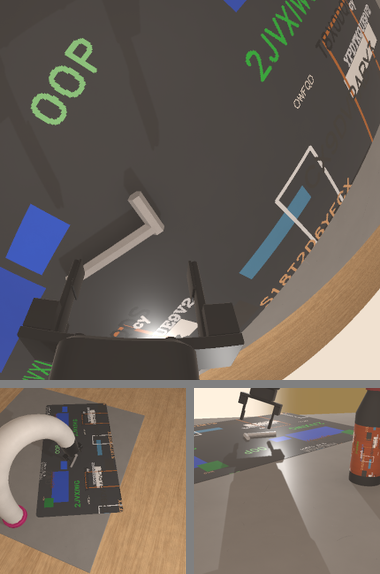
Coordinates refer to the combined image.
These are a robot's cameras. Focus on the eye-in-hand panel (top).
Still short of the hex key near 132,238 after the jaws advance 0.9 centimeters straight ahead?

yes

